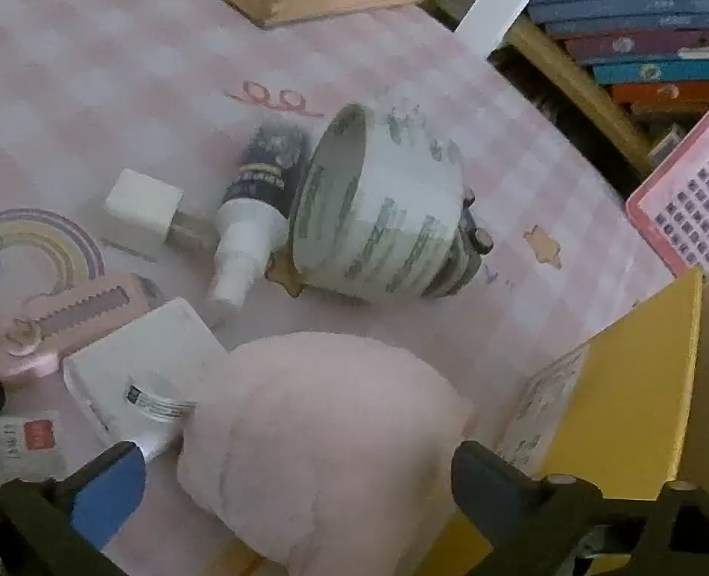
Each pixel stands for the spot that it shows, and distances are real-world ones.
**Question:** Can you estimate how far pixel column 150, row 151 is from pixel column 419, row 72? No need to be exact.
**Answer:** ~26 centimetres

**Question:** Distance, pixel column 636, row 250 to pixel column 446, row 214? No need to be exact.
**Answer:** ~32 centimetres

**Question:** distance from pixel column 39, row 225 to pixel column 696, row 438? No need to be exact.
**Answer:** ~33 centimetres

